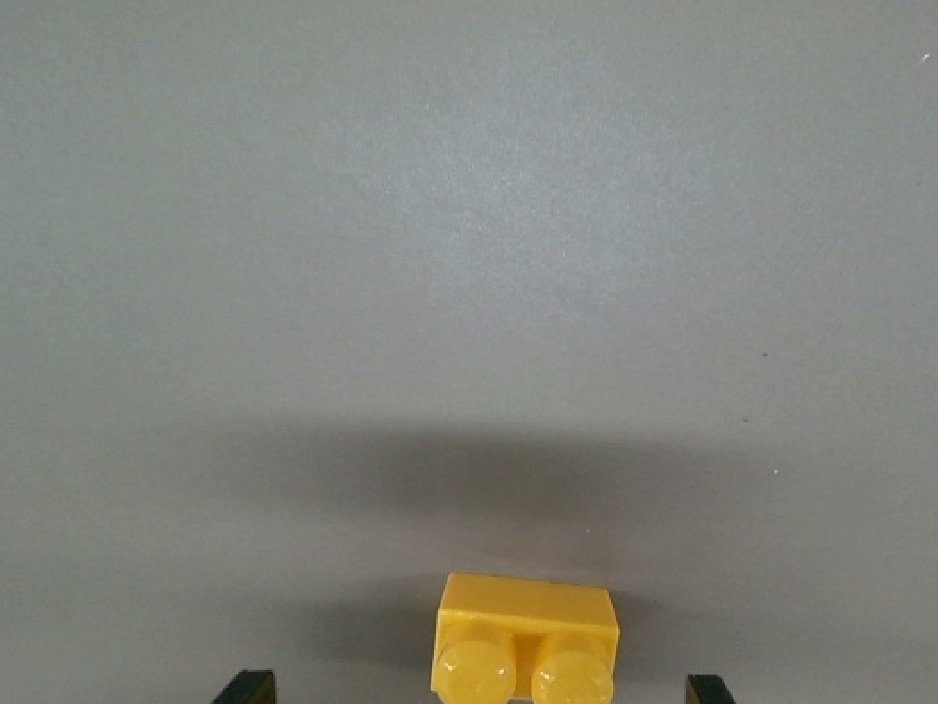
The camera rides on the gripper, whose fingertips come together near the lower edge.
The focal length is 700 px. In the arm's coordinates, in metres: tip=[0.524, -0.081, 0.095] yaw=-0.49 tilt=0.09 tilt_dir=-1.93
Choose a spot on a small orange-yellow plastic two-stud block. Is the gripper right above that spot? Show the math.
Small orange-yellow plastic two-stud block: pixel (515, 638)
Where the gripper would land: (497, 539)
Offset right in the picture ~ 0.006 m
Offset up in the picture ~ -0.026 m
Picture right, in the arm's axes = (cos(yaw), sin(yaw)) = (cos(-0.49), sin(-0.49)) = (0.882, -0.471)
Picture up, in the arm's axes = (-sin(yaw), cos(yaw)) = (0.471, 0.882)
Move = offset right * picture right + offset up * picture up = 0.006 * (0.882, -0.471) + (-0.026) * (0.471, 0.882) = (-0.007, -0.026) m
Target = tip + move = (0.524, -0.081) + (-0.007, -0.026) = (0.517, -0.107) m
Distance to move = sqrt((-0.007)**2 + (-0.026)**2) = 0.027 m
Lined up (within 0.02 m)? 0.027 >= 0.02, so no
